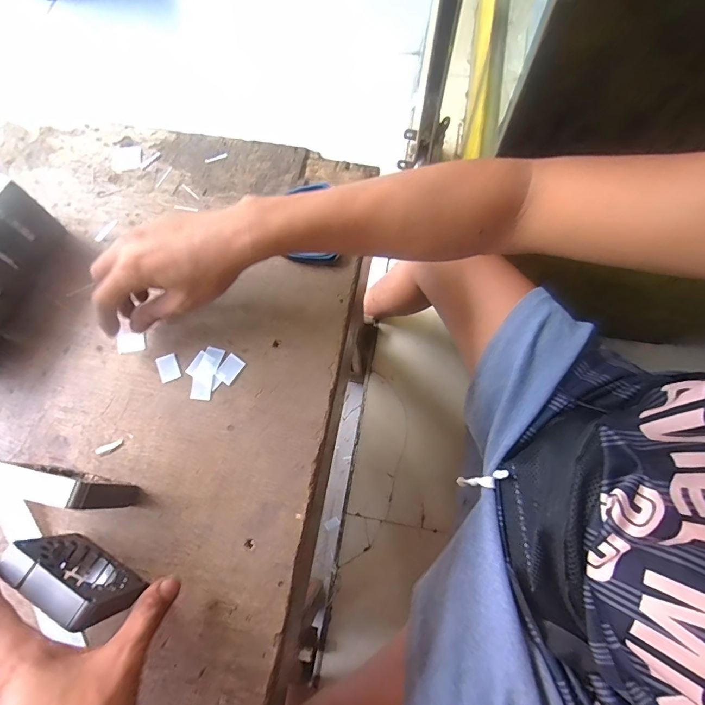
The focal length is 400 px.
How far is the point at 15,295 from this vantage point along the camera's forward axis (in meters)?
0.40

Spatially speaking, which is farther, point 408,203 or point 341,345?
point 341,345

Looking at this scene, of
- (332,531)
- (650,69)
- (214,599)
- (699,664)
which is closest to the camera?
(699,664)

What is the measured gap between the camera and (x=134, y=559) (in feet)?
1.10

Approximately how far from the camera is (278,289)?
409mm

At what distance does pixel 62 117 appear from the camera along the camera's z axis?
2020mm

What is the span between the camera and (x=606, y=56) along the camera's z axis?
0.37m

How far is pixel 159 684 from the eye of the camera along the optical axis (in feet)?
1.00

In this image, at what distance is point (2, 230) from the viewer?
1.239ft

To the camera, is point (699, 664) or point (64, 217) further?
point (64, 217)

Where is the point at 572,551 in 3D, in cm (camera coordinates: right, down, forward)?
(19.7, 17.8, 36.2)

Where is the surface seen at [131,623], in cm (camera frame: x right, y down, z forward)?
(-14.0, 17.2, 25.7)

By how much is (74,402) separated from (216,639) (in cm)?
24.2

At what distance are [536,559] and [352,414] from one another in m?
0.65

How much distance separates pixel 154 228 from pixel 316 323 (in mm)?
159

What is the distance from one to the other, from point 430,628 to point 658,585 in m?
0.24

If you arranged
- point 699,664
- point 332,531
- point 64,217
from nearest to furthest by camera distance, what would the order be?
point 699,664
point 64,217
point 332,531

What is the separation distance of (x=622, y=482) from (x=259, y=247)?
1.207 ft

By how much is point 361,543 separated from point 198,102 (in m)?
2.46

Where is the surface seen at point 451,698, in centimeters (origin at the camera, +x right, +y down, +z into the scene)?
(9.5, 33.1, 38.7)

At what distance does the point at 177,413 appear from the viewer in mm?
371

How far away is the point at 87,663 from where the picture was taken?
8.96 inches
